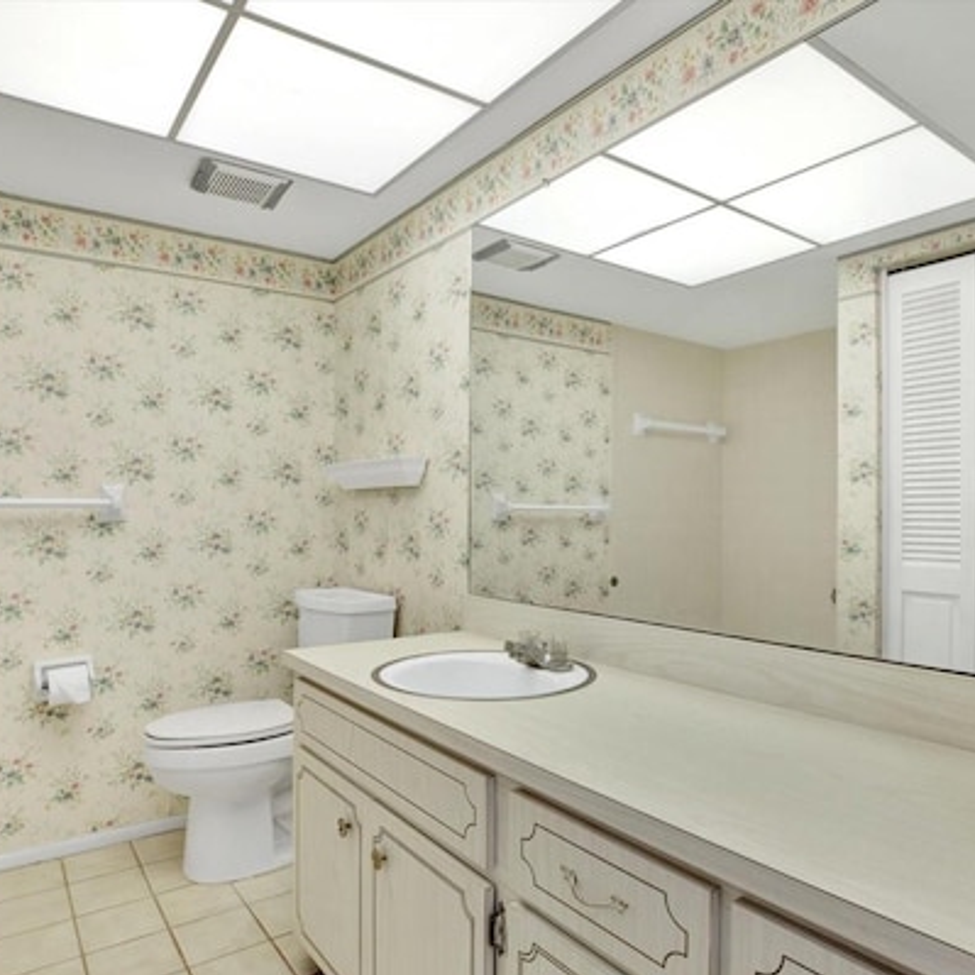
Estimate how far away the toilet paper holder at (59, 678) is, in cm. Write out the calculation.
Edges: (34, 680), (92, 680)
True span ≈ 19.1 cm
Span in the image = 92 - 34 = 58 px
Focal length ≈ 730 px
Depth = focal length × true span / span in the image = 730 × 19.1 / 58 = 240.4 cm
